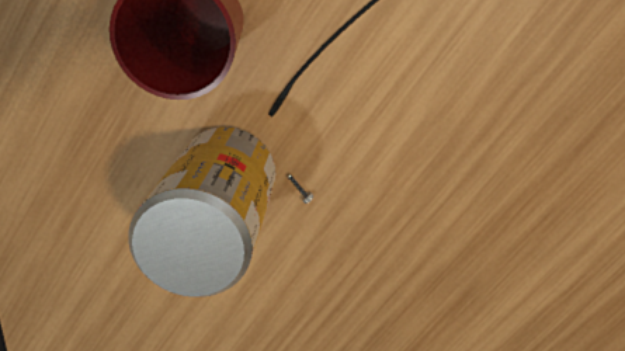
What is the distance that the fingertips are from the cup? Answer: around 313 mm
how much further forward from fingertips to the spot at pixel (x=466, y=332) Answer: around 295 mm
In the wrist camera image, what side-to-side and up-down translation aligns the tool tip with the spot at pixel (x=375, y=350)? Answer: 39 mm to the right, 284 mm down
